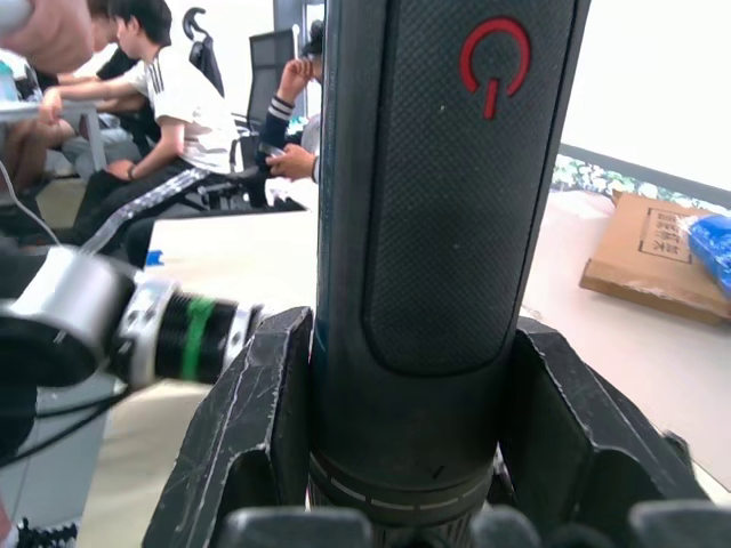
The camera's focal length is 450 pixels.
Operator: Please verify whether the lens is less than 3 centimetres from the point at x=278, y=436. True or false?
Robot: False.
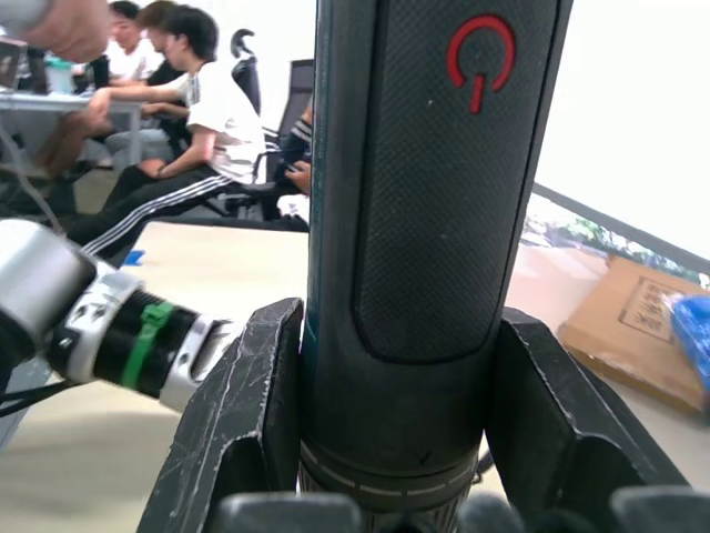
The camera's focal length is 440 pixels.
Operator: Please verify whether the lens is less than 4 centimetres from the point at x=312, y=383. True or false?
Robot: False.
